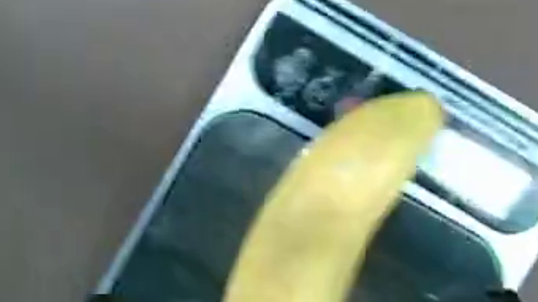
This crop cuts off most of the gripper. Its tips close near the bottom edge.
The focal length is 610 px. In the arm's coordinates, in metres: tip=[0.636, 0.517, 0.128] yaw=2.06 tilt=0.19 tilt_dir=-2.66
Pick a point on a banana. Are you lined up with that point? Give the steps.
Banana: at (309, 285)
Spot straight below the gripper: (318, 250)
Gap right in the image ≈ -0.004 m
Gap up in the image ≈ -0.012 m
Image right, in the arm's axes = (cos(yaw), sin(yaw)) = (cos(2.06), sin(2.06)) = (-0.470, 0.883)
Image up, in the arm's axes = (-sin(yaw), cos(yaw)) = (-0.883, -0.470)
Move = gap right × image right + gap up × image up = -0.004 × (-0.470, 0.883) + (-0.012) × (-0.883, -0.470) = (0.012, 0.002) m
Target = tip + move = (0.636, 0.517) + (0.012, 0.002) = (0.648, 0.519) m
Length of the move = √(0.012² + 0.002²) = 0.012 m
Lined up (within 0.02 m)? 0.012 < 0.02, so yes
